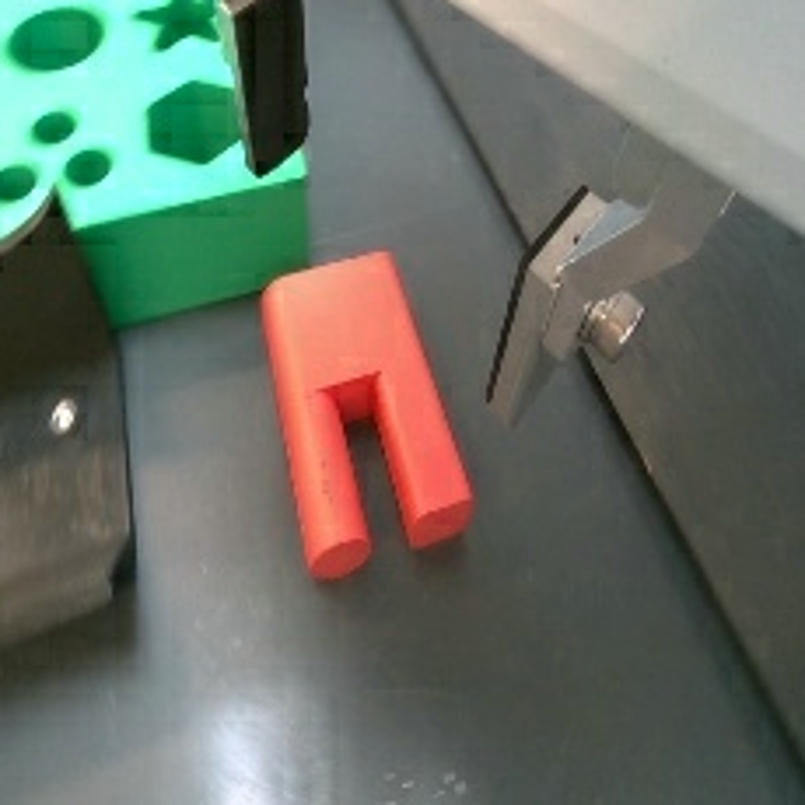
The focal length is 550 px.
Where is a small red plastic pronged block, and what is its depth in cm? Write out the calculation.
Location: (344, 344)
Edges: (284, 436), (436, 385)
Apparent span = sqrt((436 - 284)^2 + (436 - 385)^2) = 160 px
Physical span ≈ 6.3 cm
Depth = focal length * physical span / apparent span = 550 * 6.3 / 160 = 21.7 cm
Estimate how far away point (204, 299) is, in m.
0.267
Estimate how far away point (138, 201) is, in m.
0.231
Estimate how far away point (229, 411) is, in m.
0.243
